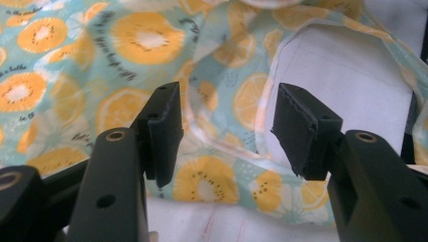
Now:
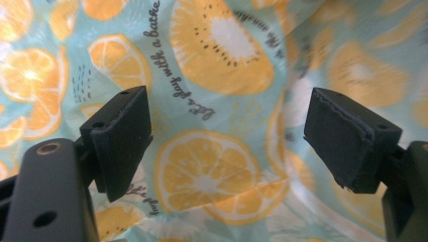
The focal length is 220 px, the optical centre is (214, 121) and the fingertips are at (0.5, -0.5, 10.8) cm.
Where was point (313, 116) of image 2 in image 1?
[278, 110]
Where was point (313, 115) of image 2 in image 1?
[278, 109]
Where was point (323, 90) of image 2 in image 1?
[287, 85]
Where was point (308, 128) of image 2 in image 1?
[275, 121]
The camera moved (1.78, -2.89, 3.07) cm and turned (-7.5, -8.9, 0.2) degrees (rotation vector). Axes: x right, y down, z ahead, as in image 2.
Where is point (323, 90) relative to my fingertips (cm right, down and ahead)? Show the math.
In image 1: (287, 85)
Lens distortion: small
Corrected for the turn = (287, 85) rotated by (7.5, 8.9, -0.2) degrees = (330, 51)
Shift in y = 51 - 90 = -39 px
Pixels from centre = 51 - 121 = -70 px
Depth = (focal length * move down - pixels from centre * move ahead) / shift = (220 * (-2.89) - (-70) * 3.07) / (-39) = (-635.8 - (-214.9)) / (-39) = -420.9 / (-39) = 10.8 cm
Right of the camera = (x - centre x) * depth / focal length = (323 - 214) * 10.8 / 220 = 5.4 cm
Down from the camera = (y - centre y) * depth / focal length = (90 - 121) * 10.8 / 220 = -1.5 cm
From the fingertips = (right, down, depth) - fingertips = (5.4, -1.5, 10.8) - (0.5, -0.5, 10.8) = (4.9, -1.0, 0.0) cm
Between the fingers? maybe
